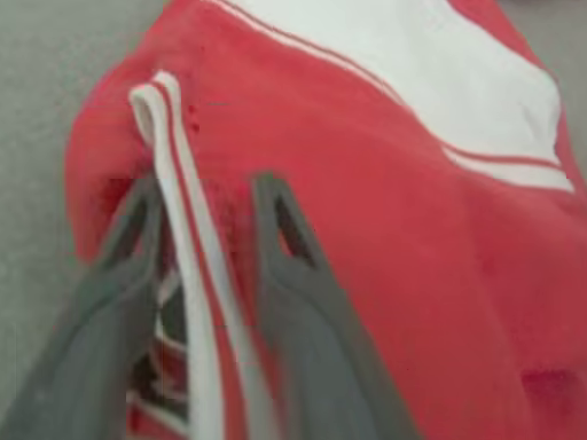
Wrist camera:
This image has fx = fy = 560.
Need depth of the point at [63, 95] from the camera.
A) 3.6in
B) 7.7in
B) 7.7in
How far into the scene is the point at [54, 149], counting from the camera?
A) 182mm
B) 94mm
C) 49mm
A) 182mm
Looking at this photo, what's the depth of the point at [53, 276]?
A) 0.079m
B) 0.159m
B) 0.159m
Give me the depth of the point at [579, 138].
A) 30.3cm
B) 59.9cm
A) 30.3cm
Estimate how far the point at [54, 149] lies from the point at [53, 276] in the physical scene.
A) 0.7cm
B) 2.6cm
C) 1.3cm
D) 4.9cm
D) 4.9cm
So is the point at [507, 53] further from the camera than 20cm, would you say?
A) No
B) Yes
B) Yes
